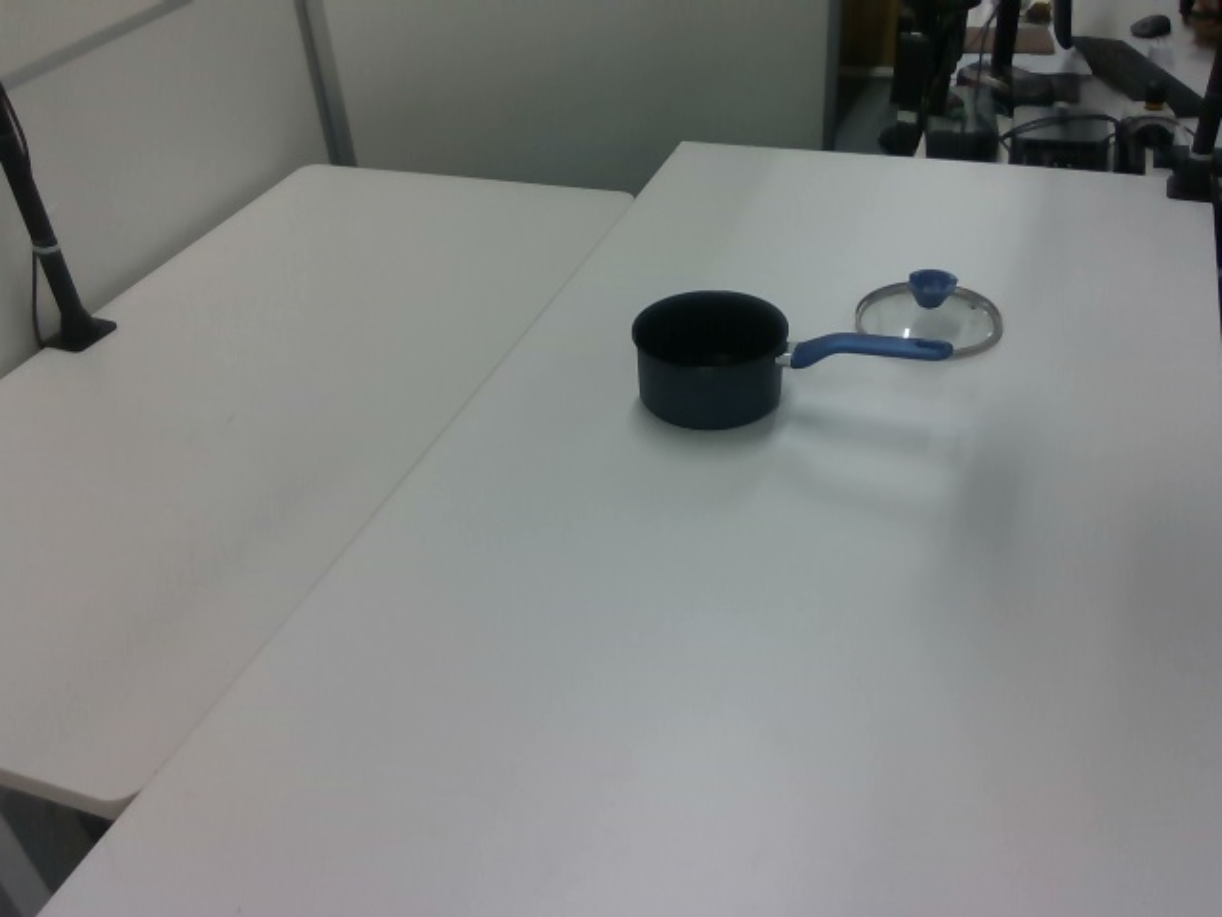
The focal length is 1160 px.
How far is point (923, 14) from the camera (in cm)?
98.7
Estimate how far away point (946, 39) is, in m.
1.008
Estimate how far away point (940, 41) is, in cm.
101.0
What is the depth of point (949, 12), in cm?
98.1
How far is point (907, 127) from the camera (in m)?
1.026
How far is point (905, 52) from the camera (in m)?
0.980
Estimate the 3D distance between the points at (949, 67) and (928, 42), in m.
0.115
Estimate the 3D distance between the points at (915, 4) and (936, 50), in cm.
4.5
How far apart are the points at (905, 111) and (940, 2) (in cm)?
9.1
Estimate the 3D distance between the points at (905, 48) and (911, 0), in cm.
4.6
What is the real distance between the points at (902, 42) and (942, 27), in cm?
5.5
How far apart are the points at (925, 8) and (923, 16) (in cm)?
0.6
